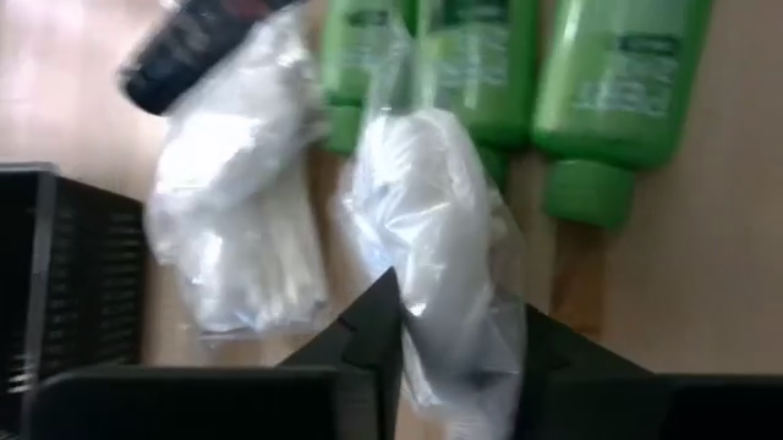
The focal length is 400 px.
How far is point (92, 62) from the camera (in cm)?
25.7
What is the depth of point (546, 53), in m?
0.134
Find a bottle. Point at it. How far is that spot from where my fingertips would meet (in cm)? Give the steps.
Where the fingertips would meet: at (431, 293), depth: about 11.0 cm
Bottle: at (627, 43), depth: about 10.8 cm
Forward = object depth - fingertip depth = 10.8 - 11.0 = -0.2 cm
Right of the fingertips: about 5.4 cm
Down from the fingertips: about -6.9 cm
Total distance = sqrt(forward^2 + right^2 + down^2) = sqrt((-0.2)^2 + 5.4^2 + (-6.9)^2) = 8.8 cm
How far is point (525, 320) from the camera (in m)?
0.073
